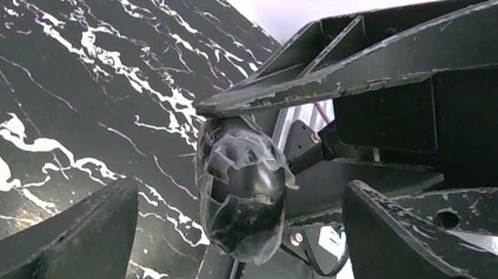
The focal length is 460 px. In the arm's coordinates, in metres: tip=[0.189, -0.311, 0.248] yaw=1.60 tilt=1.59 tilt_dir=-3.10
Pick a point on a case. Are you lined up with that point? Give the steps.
Case: pixel (244, 186)
Spot straight below the gripper: (238, 190)
Offset right in the image: about -0.011 m
Offset up in the image: about -0.013 m
Image right, in the arm's axes = (cos(yaw), sin(yaw)) = (cos(1.60), sin(1.60)) = (-0.029, 1.000)
Image up, in the arm's axes = (-sin(yaw), cos(yaw)) = (-1.000, -0.029)
Move = offset right * image right + offset up * image up = -0.011 * (-0.029, 1.000) + (-0.013) * (-1.000, -0.029) = (0.013, -0.011) m
Goal = tip + move = (0.189, -0.311) + (0.013, -0.011) = (0.202, -0.322) m
Distance to move = sqrt(0.013^2 + (-0.011)^2) = 0.017 m
Lined up (within 0.02 m)? 0.017 < 0.02, so yes
